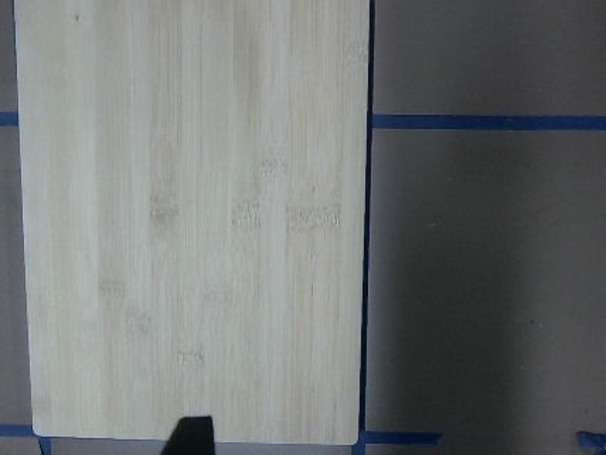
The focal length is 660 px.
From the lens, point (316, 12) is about 0.441 meters away.
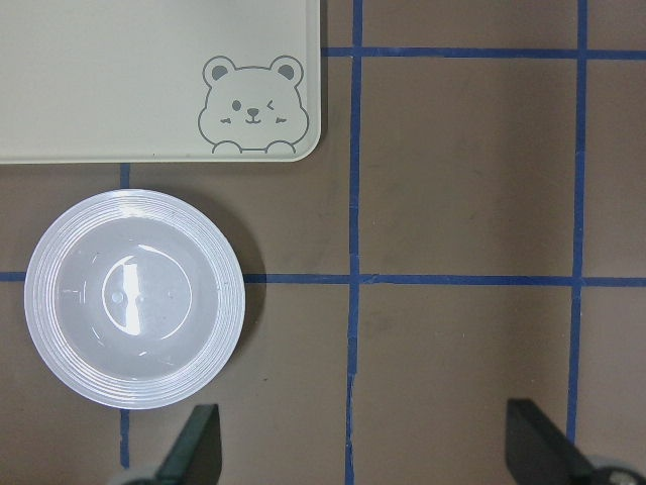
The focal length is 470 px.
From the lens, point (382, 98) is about 0.498 meters away.
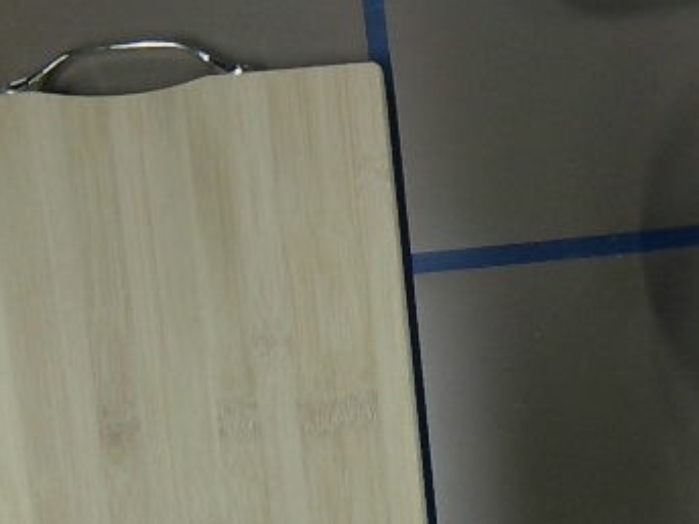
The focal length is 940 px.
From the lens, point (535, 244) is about 0.446 meters away.
